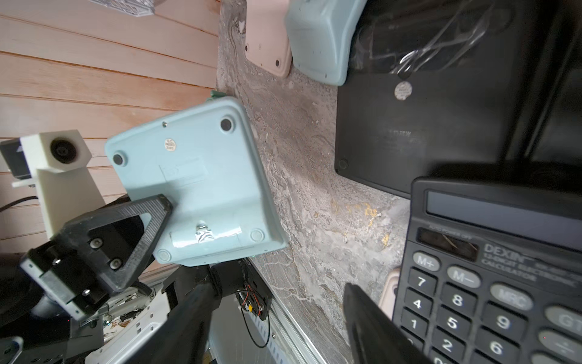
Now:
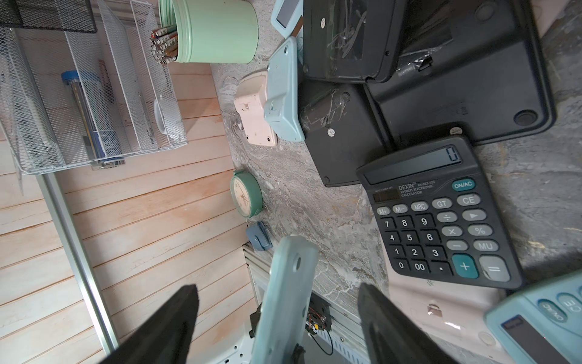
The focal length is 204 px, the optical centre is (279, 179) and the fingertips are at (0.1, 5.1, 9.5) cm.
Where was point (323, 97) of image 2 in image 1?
[433, 6]
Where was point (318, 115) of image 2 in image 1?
[396, 44]
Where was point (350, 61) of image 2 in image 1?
out of view
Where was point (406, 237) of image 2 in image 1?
[445, 319]
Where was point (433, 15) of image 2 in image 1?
out of view
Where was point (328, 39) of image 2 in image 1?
out of view
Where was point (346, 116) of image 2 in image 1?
[462, 70]
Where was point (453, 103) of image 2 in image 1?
out of view
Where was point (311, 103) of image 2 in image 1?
[396, 13]
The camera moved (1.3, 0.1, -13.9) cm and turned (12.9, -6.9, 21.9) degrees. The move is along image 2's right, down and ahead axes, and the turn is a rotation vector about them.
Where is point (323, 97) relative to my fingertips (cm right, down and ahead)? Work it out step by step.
In image 1: (433, 6)
Lens distortion: small
Without the rotation = (433, 6) rotated by (-12.9, 6.9, -21.9) degrees = (380, 22)
Parallax in y = 22 − 97 = -75 px
Pixels from centre = 22 − 179 = -157 px
Depth = (focal length × move down − pixels from centre × move ahead) ÷ parallax = (204 × 0.1 − (-157) × (-13.9)) ÷ (-75) = (20.4 − 2182.3) ÷ (-75) = -2161.9 ÷ (-75) = 28.8 cm
Right of the camera ≈ 6.2 cm
Down from the camera ≈ -10.8 cm
From the fingertips = (right, down, depth) − fingertips = (6.2, -10.8, 28.8) − (0.1, 5.1, 9.5) = (6.1, -15.9, 19.3) cm
Between the fingers? no
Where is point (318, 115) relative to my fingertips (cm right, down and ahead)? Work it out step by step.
In image 1: (396, 44)
Lens distortion: small
Without the rotation = (396, 44) rotated by (-12.9, 6.9, -21.9) degrees = (364, 62)
Parallax in y = 62 − 115 = -53 px
Pixels from centre = 62 − 179 = -117 px
Depth = (focal length × move down − pixels from centre × move ahead) ÷ parallax = (204 × 0.1 − (-117) × (-13.9)) ÷ (-53) = (20.4 − 1626.3) ÷ (-53) = -1605.9 ÷ (-53) = 30.3 cm
Right of the camera ≈ 5.8 cm
Down from the camera ≈ -8.9 cm
From the fingertips = (right, down, depth) − fingertips = (5.8, -8.9, 30.3) − (0.1, 5.1, 9.5) = (5.7, -14.0, 20.8) cm
Between the fingers? no
